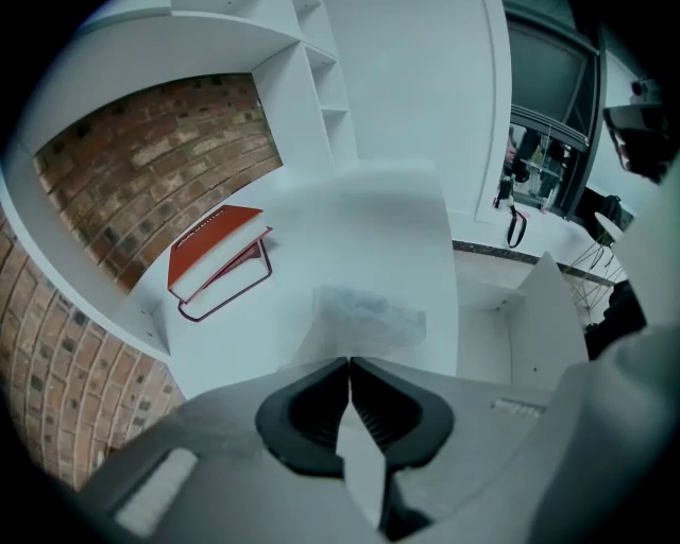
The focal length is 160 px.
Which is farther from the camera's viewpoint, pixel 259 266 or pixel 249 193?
pixel 249 193

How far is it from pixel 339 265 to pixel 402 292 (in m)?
0.090

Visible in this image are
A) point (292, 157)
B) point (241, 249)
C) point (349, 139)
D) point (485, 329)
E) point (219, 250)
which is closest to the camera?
point (219, 250)

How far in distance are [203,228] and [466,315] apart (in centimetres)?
125.8

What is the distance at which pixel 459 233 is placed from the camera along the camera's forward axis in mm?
1089

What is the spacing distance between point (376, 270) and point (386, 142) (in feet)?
3.421

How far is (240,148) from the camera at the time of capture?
1.484ft

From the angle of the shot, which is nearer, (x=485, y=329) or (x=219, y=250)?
(x=219, y=250)

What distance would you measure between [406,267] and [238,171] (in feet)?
2.223

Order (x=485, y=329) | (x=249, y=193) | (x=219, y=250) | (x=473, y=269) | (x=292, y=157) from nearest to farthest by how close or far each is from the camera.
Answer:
(x=219, y=250), (x=249, y=193), (x=292, y=157), (x=485, y=329), (x=473, y=269)

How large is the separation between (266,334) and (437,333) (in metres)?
0.174

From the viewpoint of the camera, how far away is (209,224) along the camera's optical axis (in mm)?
233

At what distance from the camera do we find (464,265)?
1.103 m

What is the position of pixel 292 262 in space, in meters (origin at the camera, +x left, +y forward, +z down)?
(0.080, 0.237, -0.018)

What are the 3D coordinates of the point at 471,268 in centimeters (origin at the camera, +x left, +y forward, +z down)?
(-99.1, 107.2, -5.3)

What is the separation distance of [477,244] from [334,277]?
143.3 cm

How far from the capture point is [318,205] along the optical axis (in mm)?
368

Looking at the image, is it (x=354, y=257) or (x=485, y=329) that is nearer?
(x=354, y=257)

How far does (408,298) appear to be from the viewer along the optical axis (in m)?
0.160

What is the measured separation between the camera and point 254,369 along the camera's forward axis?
0.448ft

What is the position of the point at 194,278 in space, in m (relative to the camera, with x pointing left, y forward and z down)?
(0.197, 0.166, 0.005)

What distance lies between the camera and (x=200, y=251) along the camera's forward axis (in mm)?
172

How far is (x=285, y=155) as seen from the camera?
54.8 cm
